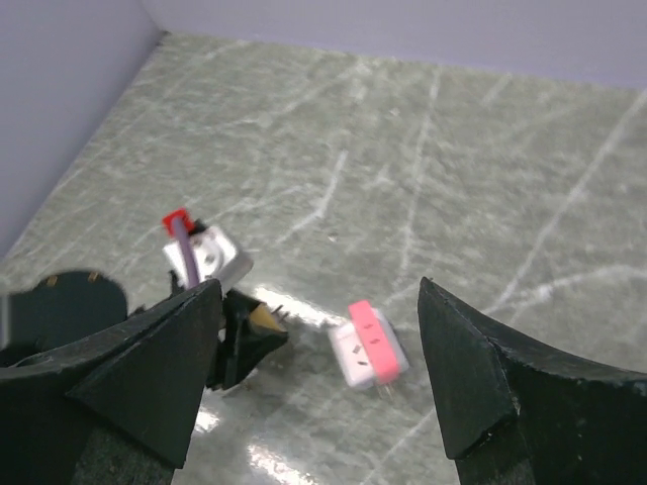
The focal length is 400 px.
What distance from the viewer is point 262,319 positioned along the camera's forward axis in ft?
1.38

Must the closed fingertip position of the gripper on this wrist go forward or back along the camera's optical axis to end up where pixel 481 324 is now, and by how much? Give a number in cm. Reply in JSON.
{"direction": "back", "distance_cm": 5.1}

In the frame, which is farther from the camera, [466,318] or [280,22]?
[280,22]

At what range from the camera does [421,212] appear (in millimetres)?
464

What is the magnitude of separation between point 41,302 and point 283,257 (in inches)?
11.16

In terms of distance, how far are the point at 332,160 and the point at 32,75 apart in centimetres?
51.9

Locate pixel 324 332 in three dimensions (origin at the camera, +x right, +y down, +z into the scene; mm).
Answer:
(-8, 101, 437)

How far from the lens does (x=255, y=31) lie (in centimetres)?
66.6

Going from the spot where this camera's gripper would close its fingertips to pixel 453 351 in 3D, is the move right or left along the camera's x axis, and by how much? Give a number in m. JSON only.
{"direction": "right", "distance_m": 0.037}

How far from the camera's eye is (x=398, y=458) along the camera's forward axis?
36.9cm

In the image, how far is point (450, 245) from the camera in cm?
43.9

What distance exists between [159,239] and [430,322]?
50.7 centimetres

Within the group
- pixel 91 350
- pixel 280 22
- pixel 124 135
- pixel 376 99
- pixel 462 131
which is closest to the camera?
pixel 91 350

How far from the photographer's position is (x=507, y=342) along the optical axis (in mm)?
86

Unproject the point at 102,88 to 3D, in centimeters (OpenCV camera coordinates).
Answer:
(-42.6, -28.4, 73.5)

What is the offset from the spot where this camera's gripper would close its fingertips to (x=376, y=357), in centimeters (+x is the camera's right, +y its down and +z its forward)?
(4.0, 7.0, 15.2)

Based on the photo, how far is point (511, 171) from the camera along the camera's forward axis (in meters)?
0.45

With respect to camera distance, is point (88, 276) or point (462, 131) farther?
point (462, 131)

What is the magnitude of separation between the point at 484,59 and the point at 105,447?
57.1cm

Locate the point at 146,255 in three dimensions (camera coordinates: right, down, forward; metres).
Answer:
(-0.257, 0.020, 0.551)

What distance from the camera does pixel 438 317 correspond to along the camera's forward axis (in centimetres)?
11.8

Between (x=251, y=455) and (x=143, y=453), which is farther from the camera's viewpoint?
(x=251, y=455)

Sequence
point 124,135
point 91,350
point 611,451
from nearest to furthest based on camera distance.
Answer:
point 611,451
point 91,350
point 124,135

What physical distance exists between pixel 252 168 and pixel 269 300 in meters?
0.20

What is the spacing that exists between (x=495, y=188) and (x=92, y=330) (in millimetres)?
410

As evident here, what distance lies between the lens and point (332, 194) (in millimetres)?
508

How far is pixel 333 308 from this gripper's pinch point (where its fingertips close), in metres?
0.30
